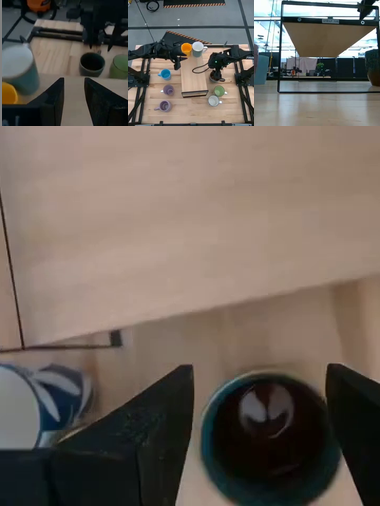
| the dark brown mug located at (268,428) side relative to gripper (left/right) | right |
